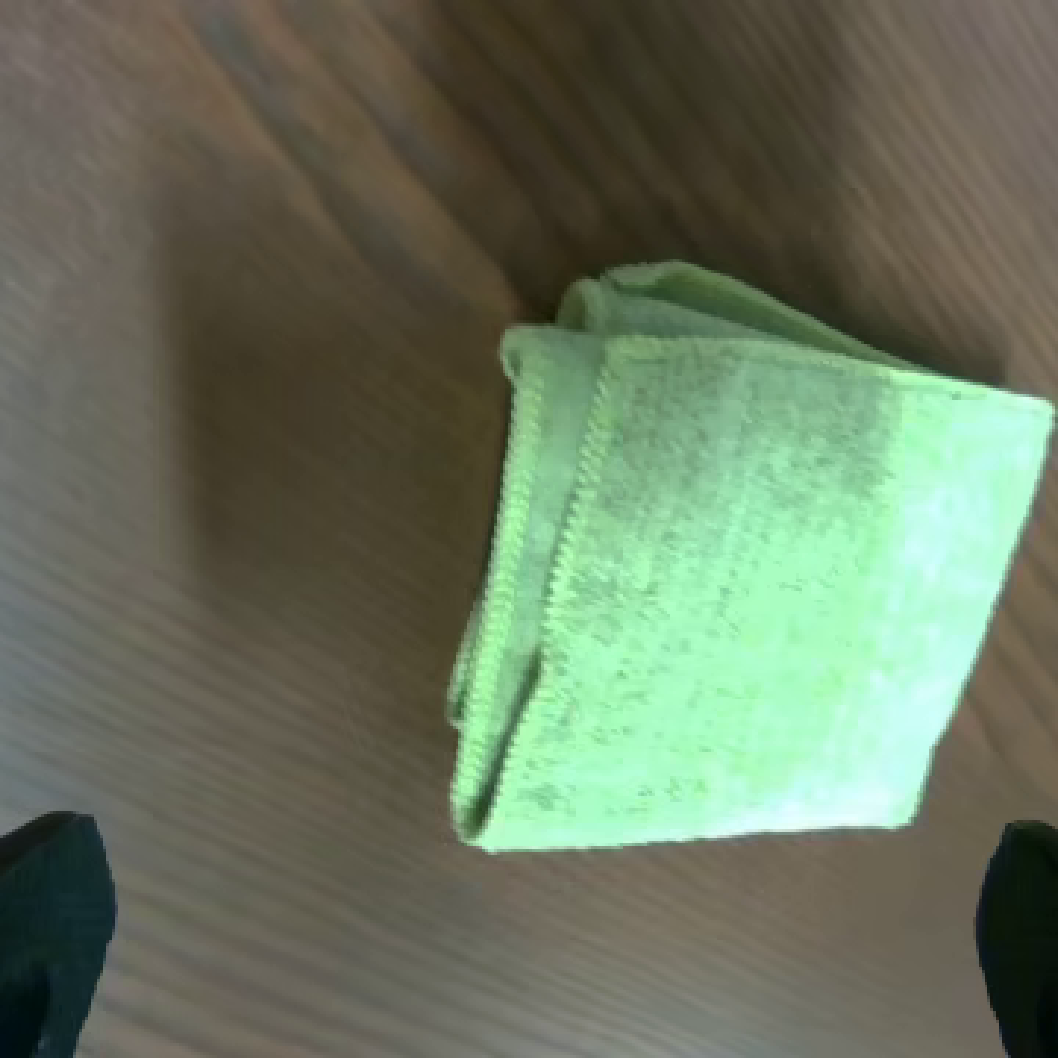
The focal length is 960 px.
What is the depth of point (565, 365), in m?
0.18
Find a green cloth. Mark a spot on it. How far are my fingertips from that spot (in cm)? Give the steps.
Where the fingertips would meet: at (526, 869), depth ≈ 9.5 cm
Green cloth: at (768, 486), depth ≈ 20.6 cm
Ahead = object depth - fingertip depth = 20.6 - 9.5 = 11.1 cm
Right of the fingertips ≈ 5.1 cm
Down from the fingertips ≈ -4.3 cm
Distance = √(ahead² + right² + down²) = √(11.1² + 5.1² + (-4.3)²) = 13.0 cm
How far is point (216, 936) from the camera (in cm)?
21.1
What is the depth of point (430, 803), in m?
0.23
